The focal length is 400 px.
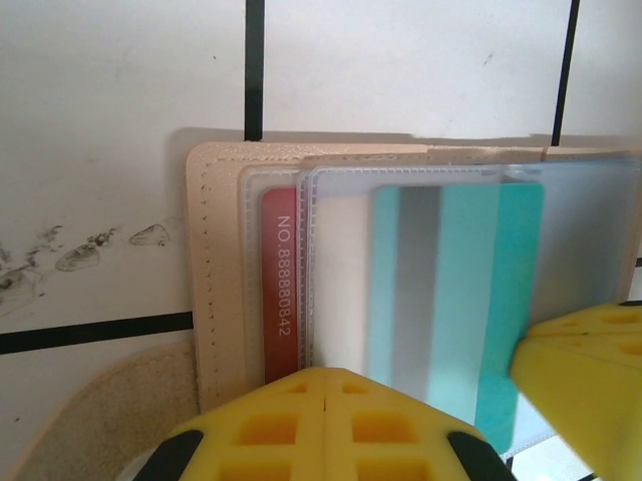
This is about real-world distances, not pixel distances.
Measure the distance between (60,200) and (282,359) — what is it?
0.179 feet

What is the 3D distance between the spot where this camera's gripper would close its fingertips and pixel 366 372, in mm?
12

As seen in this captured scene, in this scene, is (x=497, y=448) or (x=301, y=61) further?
(x=497, y=448)

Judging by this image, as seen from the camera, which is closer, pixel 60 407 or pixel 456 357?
pixel 60 407

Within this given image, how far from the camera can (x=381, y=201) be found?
9.2cm

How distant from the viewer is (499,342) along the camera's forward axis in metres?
0.116

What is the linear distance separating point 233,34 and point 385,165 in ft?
0.139

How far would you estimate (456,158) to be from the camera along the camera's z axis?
4.10 inches

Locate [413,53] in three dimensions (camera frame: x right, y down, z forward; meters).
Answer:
(0.023, -0.046, 0.096)

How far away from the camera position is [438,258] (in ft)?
0.333

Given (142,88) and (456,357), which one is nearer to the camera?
(142,88)

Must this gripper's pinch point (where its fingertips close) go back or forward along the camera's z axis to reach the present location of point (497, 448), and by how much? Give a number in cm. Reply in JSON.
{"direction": "forward", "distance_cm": 3.2}

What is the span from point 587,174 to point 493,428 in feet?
0.276

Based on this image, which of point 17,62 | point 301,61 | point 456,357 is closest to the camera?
point 17,62

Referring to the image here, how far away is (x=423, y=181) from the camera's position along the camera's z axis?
3.80 inches

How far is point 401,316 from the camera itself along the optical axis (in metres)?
0.100

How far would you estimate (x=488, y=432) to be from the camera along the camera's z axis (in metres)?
0.122

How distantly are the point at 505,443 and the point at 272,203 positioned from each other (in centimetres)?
11.1

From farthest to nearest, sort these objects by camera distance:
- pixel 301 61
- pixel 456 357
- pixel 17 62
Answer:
1. pixel 456 357
2. pixel 301 61
3. pixel 17 62

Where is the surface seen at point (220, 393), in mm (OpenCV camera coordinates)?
(-22, 33, 87)

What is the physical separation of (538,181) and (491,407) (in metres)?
0.069

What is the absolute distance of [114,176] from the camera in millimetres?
73

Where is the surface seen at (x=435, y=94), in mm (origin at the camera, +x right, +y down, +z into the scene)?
(30, -38, 101)

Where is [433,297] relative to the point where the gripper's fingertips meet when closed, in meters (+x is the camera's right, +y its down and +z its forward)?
(0.028, -0.020, 0.009)

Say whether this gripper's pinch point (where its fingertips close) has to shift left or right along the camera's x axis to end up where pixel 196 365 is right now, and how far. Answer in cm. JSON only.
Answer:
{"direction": "left", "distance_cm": 2.8}

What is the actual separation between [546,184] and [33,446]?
0.138 meters

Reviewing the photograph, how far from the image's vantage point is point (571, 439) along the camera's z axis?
0.101 m
